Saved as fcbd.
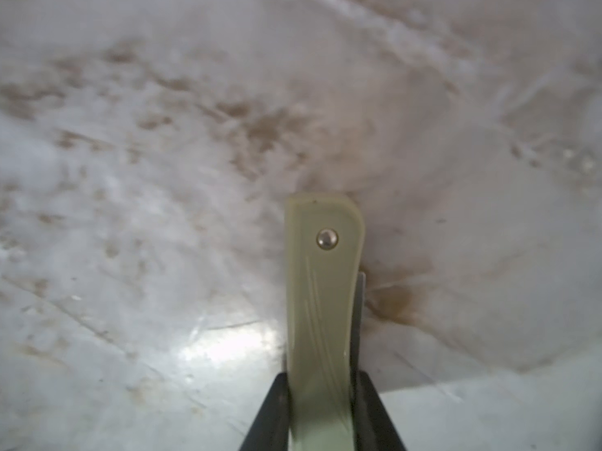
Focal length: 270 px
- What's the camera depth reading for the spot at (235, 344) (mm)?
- 96mm.
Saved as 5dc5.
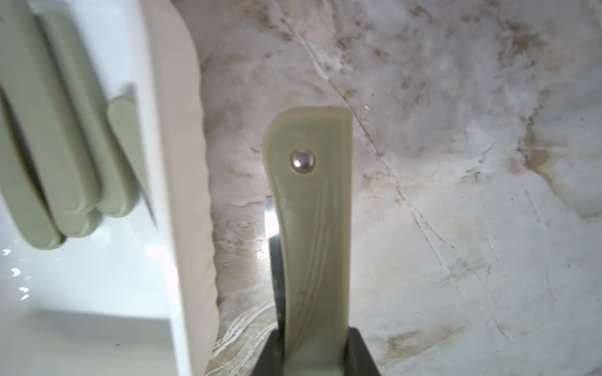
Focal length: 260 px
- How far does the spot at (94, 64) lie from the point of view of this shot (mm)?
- 145mm.
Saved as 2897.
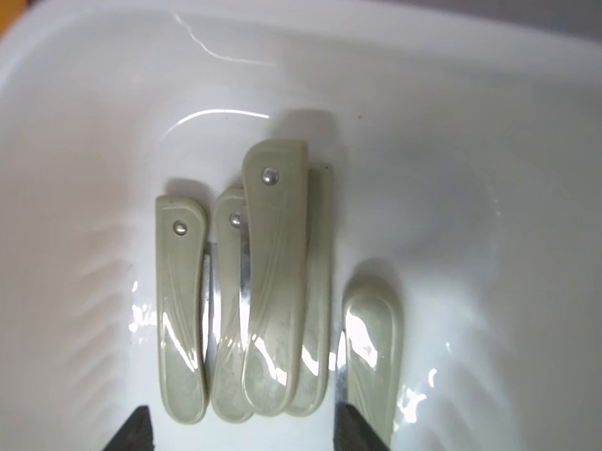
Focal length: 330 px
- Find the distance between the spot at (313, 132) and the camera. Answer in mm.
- 122mm.
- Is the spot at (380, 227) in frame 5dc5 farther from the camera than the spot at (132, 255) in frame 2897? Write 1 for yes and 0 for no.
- 1
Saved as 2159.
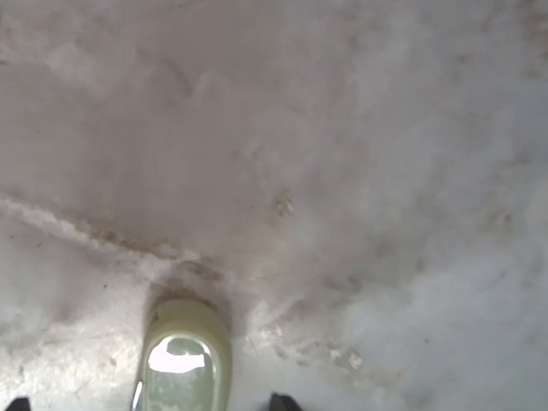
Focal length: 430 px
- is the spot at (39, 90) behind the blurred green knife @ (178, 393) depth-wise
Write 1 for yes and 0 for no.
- 0
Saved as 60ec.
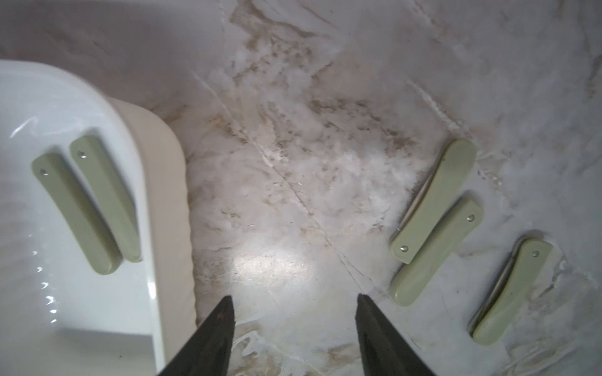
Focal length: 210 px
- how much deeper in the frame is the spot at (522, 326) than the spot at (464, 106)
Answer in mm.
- 38mm.
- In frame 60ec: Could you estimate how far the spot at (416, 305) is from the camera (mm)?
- 194mm.
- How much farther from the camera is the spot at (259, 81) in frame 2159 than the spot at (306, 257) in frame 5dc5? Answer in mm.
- 26mm.
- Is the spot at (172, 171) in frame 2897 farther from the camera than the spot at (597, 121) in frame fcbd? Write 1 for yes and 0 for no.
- 1
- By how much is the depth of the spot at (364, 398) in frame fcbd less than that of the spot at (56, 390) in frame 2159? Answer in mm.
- 31mm.
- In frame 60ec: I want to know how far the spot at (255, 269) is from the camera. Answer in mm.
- 188mm.
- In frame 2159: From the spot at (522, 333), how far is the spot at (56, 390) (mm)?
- 124mm.
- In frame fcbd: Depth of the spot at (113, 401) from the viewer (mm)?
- 109mm.
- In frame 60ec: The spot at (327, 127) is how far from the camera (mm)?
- 163mm.
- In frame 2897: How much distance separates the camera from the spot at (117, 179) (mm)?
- 115mm.
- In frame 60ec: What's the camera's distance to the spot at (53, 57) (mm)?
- 156mm.
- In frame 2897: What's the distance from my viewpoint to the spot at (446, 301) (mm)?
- 128mm.
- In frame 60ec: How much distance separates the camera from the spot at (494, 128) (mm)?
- 161mm.
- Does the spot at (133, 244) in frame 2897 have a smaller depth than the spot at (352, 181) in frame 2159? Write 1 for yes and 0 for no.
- 0
